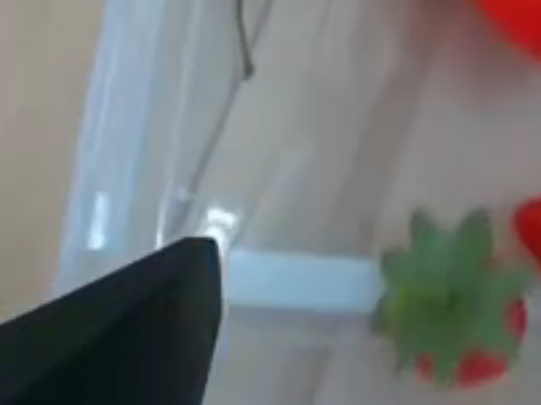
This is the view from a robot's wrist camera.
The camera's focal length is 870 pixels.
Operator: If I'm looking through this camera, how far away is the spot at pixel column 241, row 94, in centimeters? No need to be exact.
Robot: 21 centimeters
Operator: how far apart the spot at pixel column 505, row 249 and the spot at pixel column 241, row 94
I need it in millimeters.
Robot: 80 millimeters
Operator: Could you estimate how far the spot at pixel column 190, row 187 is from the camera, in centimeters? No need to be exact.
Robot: 20 centimeters
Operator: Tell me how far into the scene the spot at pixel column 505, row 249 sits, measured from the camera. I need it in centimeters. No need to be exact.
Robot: 22 centimeters
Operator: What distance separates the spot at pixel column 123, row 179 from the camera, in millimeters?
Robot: 134 millimeters
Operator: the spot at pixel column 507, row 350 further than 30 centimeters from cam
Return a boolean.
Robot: false
